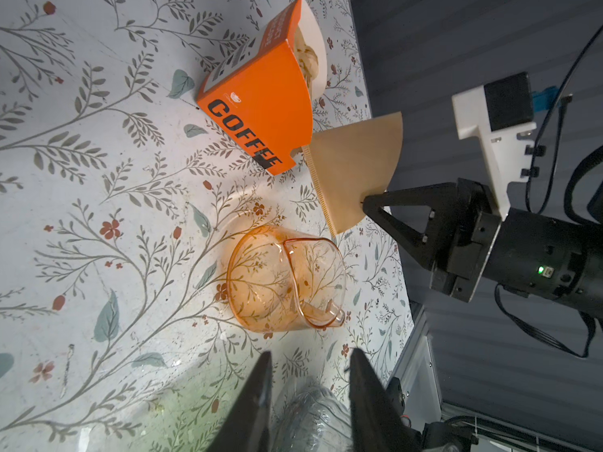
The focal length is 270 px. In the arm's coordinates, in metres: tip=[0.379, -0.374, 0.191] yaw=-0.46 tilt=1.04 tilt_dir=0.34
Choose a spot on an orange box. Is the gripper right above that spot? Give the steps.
Orange box: at (258, 105)
Spot straight below the gripper: (129, 316)
Gap right in the picture ≈ 0.058 m
Gap up in the picture ≈ 0.162 m
Picture right, in the arm's axes = (cos(yaw), sin(yaw)) = (cos(-0.46), sin(-0.46)) = (0.896, -0.444)
Picture up, in the arm's axes = (-sin(yaw), cos(yaw)) = (0.444, 0.896)
Move = gap right × picture right + gap up × picture up = 0.058 × (0.896, -0.444) + 0.162 × (0.444, 0.896) = (0.124, 0.119) m
New position = tip + move = (0.379, -0.374) + (0.124, 0.119) = (0.503, -0.255) m
Distance to move = √(0.124² + 0.119²) = 0.172 m
Lined up (within 0.02 m)? 0.172 ≥ 0.02, so no
